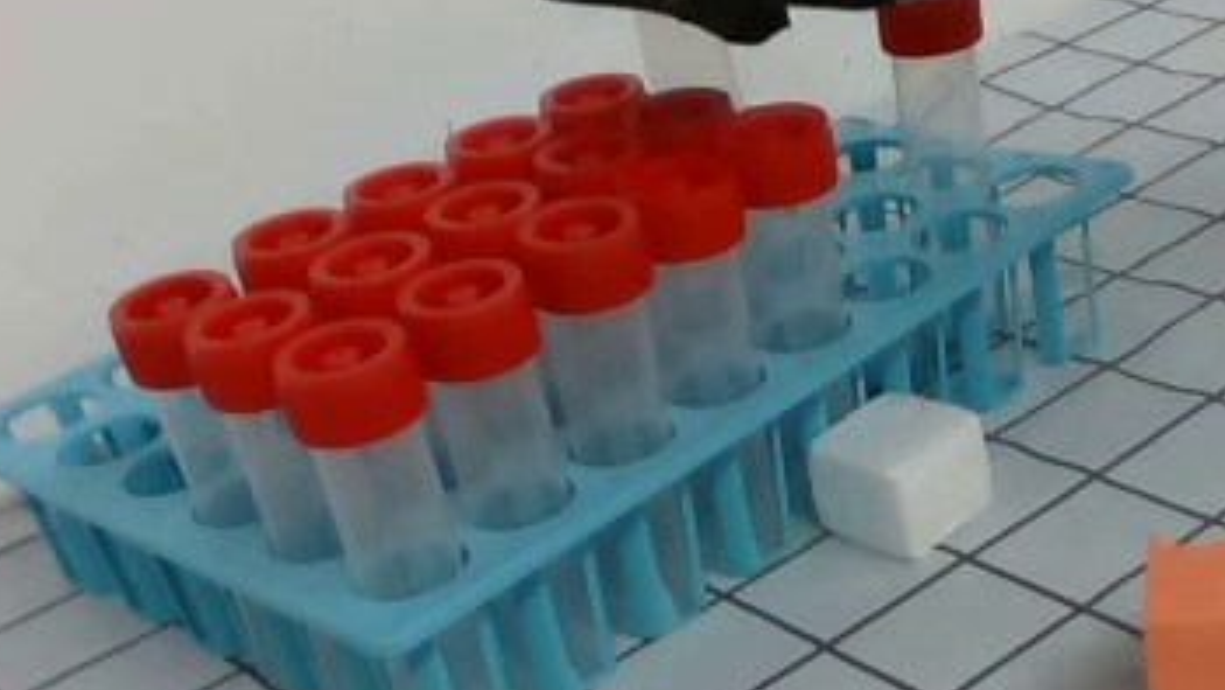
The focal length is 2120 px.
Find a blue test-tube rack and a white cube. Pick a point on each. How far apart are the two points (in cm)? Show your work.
Blue test-tube rack: at (953, 271), depth: about 59.0 cm
White cube: at (897, 474), depth: about 54.3 cm
Difference in the image plane: about 6.1 cm
Depth difference = 59.0 - 54.3 = 4.7 cm
Total distance = sqrt(difference in the image plane^2 + depth difference^2) = sqrt(6.1^2 + 4.7^2) = 7.7 cm
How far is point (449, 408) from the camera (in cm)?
47.8
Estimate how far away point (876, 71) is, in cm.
89.3
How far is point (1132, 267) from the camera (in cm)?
71.1
